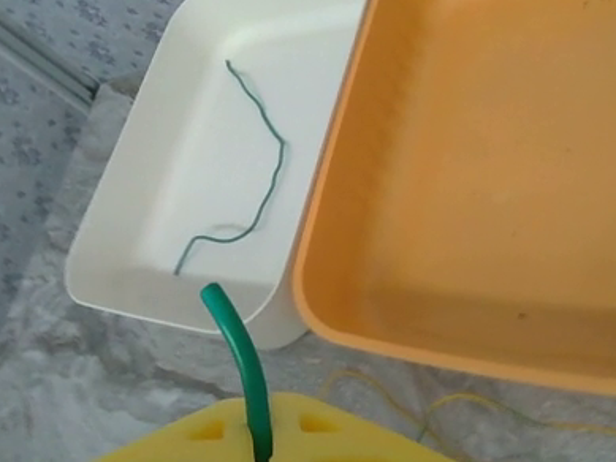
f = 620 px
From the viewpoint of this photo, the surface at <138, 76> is 79.7 centimeters away.
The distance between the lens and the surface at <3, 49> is 78.6 centimeters.
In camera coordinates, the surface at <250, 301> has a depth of 52.5 centimeters.
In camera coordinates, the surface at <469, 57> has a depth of 50.8 centimeters.
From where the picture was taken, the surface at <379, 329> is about 44.4 centimeters away.
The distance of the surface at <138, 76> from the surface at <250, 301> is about 41.9 centimeters.
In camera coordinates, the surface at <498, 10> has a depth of 51.2 centimeters.
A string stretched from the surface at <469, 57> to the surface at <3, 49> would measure 61.6 centimeters.
